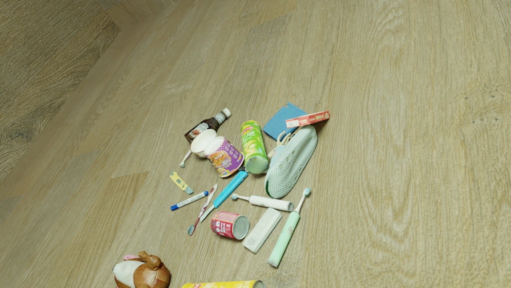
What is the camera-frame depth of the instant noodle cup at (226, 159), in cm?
119.7
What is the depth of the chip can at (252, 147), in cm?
115.8
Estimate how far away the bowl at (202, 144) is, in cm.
132.9
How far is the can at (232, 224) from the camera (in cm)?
100.8
